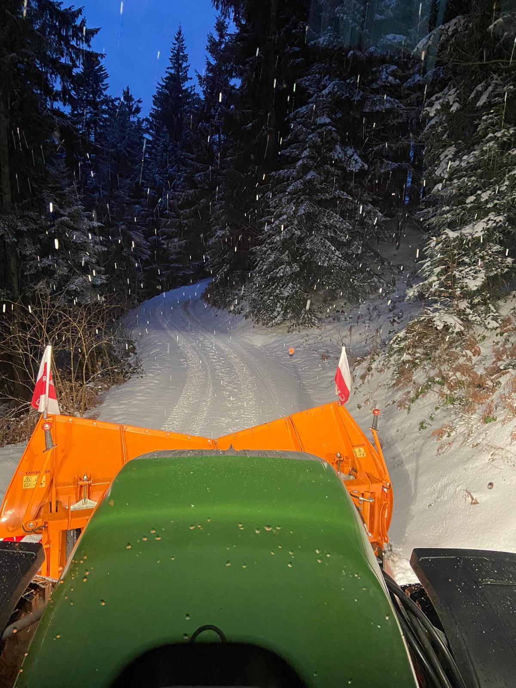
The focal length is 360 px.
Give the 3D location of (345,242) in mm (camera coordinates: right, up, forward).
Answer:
(4184, 4886, 17375)

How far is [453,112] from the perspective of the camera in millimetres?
7855

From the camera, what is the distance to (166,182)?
146ft

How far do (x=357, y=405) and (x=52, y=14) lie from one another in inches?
671

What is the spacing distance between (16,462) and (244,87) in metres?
22.6

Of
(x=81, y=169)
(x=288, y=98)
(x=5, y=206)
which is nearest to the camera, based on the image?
(x=5, y=206)

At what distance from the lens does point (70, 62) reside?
1373 cm

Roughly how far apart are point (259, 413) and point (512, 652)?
741cm

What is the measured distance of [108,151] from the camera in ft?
105

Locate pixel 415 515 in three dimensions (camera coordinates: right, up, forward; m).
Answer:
(2.06, -2.24, 4.73)

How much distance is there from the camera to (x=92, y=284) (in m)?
14.1

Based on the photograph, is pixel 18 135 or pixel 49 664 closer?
pixel 49 664

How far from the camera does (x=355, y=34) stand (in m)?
15.7

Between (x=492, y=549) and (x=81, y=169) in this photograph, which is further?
(x=81, y=169)

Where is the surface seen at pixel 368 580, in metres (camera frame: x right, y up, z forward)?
(0.44, -0.94, 1.44)

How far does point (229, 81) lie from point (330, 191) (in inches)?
602

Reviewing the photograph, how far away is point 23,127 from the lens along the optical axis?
13.1 m

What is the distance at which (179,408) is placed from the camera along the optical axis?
9531mm

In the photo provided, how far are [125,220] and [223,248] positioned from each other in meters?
10.00

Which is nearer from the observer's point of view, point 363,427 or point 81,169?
point 363,427

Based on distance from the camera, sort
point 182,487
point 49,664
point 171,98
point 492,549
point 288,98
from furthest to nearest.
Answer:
1. point 171,98
2. point 288,98
3. point 492,549
4. point 182,487
5. point 49,664

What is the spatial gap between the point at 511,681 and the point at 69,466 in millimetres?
3979

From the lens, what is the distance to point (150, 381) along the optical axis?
40.1 feet
